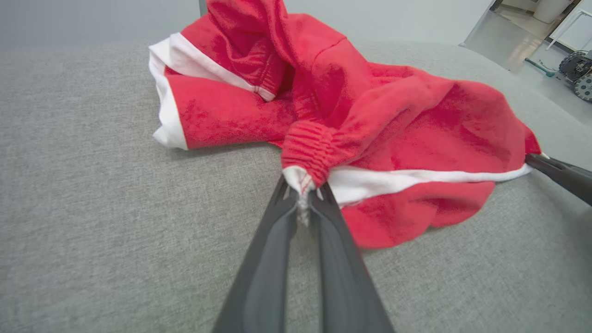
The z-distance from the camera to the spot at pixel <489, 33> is 2408 millimetres.
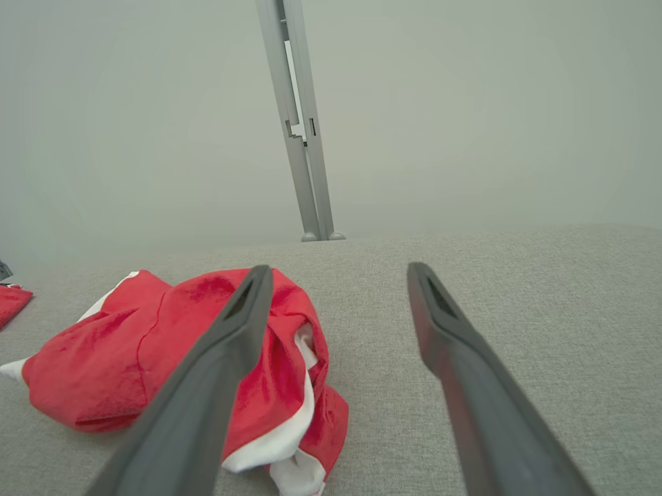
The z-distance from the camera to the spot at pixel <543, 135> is 635 millimetres.
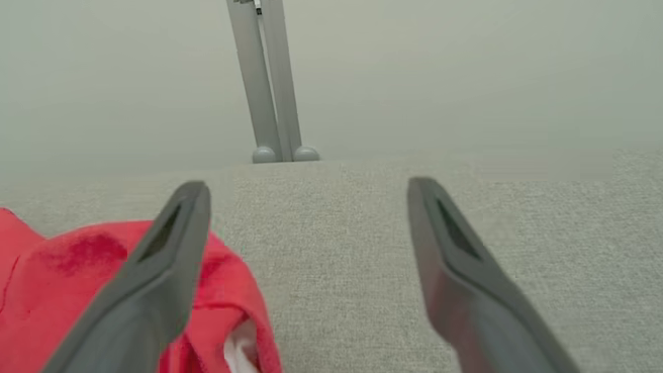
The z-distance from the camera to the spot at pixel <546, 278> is 298 millimetres.
